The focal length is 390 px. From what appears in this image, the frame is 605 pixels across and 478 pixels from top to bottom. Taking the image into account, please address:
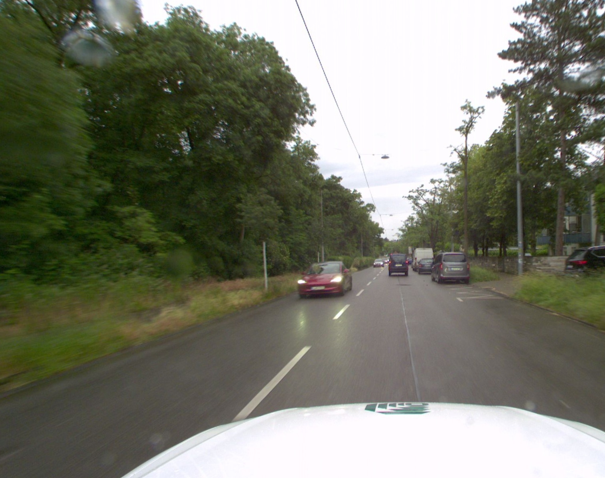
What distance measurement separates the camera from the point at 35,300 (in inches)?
491

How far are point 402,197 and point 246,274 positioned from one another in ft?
106

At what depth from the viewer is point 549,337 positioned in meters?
6.24

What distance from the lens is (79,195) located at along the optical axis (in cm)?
1507

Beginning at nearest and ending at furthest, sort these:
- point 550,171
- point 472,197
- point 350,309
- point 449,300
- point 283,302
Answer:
point 350,309, point 449,300, point 283,302, point 550,171, point 472,197

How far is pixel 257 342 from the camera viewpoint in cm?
750

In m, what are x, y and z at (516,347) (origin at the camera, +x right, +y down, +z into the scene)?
(3.50, 1.77, 5.73)

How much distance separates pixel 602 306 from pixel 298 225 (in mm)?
40171

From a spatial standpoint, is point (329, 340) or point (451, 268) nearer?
point (329, 340)

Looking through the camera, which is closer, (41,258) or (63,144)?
(63,144)

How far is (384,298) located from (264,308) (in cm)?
428

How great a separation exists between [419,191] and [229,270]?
36495 millimetres

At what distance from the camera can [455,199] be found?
3850 centimetres

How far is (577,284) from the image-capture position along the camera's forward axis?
899cm

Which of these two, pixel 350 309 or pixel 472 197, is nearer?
pixel 350 309

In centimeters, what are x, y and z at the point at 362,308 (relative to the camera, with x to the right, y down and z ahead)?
(184, 204, 1145)

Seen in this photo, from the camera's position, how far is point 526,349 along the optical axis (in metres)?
5.58

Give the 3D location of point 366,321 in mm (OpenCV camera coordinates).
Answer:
(1540, 1917, 8931)

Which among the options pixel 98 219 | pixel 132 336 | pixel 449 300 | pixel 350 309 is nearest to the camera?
pixel 132 336

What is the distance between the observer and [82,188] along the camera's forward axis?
639 inches

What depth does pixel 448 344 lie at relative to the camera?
628 centimetres

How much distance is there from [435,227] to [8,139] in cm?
5289

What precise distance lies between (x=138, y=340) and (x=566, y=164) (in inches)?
905
